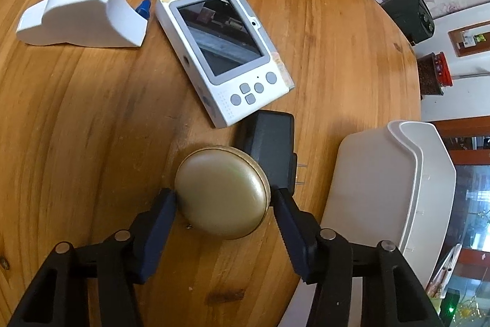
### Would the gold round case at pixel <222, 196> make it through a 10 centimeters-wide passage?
yes

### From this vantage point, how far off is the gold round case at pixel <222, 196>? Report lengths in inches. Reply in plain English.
Relative to the camera, the gold round case at pixel <222, 196> sits at a depth of 4.1 inches.

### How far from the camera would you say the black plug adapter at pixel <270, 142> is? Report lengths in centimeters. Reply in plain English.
The range from the camera to the black plug adapter at pixel <270, 142> is 12.6 centimeters.

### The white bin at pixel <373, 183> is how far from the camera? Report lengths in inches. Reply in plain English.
Seen from the camera, the white bin at pixel <373, 183> lies at a depth of 4.9 inches.

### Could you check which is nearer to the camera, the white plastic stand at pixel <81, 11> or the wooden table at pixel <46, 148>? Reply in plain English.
Of the white plastic stand at pixel <81, 11> and the wooden table at pixel <46, 148>, the camera is closer to the white plastic stand.

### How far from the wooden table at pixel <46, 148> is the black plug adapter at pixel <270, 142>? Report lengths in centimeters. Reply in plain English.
The distance separating the black plug adapter at pixel <270, 142> and the wooden table at pixel <46, 148> is roughly 13.8 centimeters.

